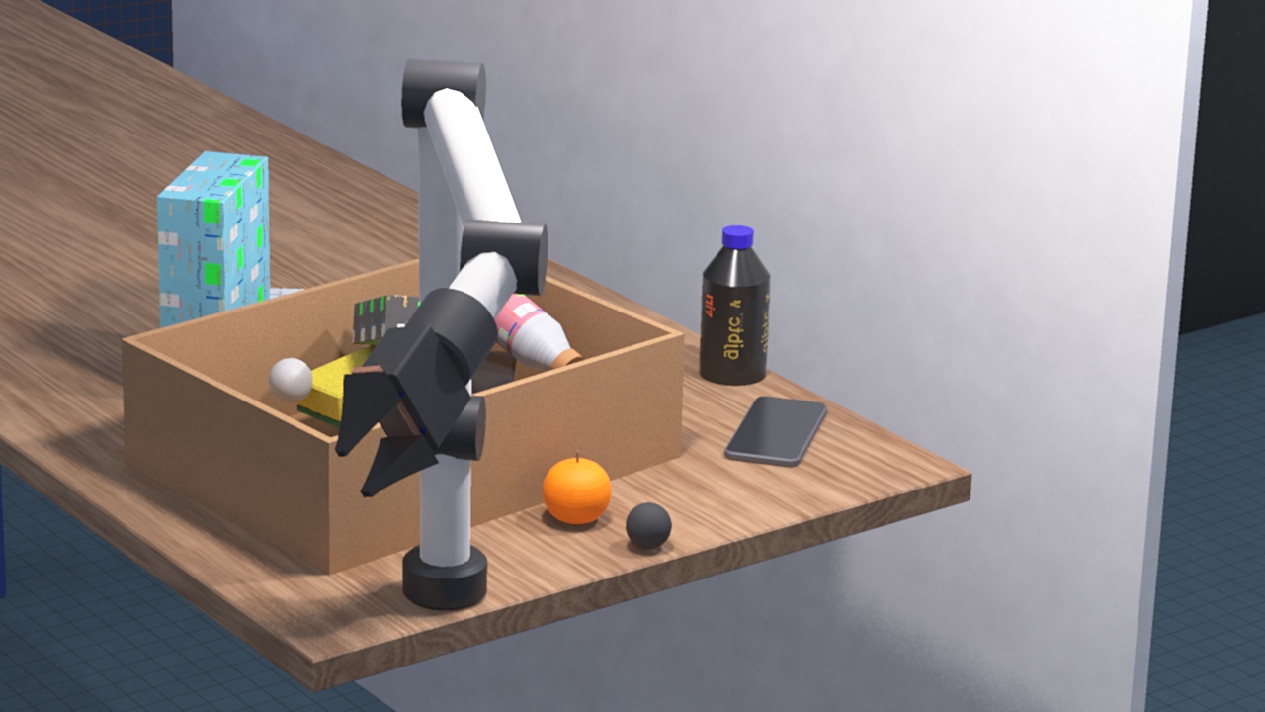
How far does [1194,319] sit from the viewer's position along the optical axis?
5922 mm

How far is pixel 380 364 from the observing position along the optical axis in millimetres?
2444

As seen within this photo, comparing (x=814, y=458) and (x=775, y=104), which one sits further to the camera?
(x=775, y=104)

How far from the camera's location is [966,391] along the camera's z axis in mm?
3478

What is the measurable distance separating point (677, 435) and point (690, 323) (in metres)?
0.70

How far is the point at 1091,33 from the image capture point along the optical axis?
127.01 inches

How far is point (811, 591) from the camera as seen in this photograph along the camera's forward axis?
375.8 centimetres

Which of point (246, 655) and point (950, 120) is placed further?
point (246, 655)

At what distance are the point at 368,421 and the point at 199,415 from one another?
62.0 cm

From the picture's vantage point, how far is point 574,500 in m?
2.99

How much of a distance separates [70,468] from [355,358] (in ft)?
0.90

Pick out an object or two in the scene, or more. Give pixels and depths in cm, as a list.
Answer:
- bottle (734, 312): 329.7 cm
- ball (291, 380): 309.2 cm

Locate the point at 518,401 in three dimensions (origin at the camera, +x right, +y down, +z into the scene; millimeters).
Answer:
(-98, 40, 3000)

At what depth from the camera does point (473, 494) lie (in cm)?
299.6

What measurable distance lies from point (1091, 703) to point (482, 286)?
112.8cm

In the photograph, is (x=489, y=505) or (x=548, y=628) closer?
(x=489, y=505)

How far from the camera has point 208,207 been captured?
3.17 meters

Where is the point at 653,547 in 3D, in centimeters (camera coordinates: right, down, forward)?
(1.8, 16.3, 296.3)
